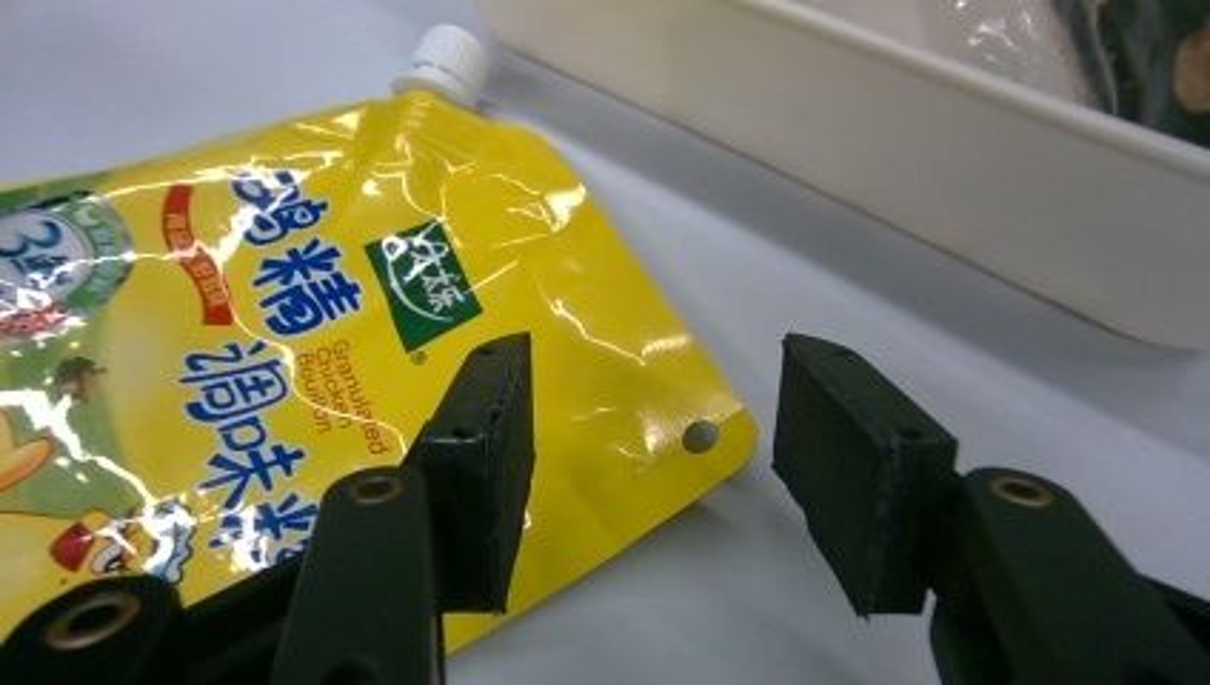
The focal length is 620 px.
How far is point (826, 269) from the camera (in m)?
0.14
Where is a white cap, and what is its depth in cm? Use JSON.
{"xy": [446, 72], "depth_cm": 15.9}
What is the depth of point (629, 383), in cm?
12.2
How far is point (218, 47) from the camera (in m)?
0.21
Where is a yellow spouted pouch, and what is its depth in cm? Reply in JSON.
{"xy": [258, 283], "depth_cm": 14.3}
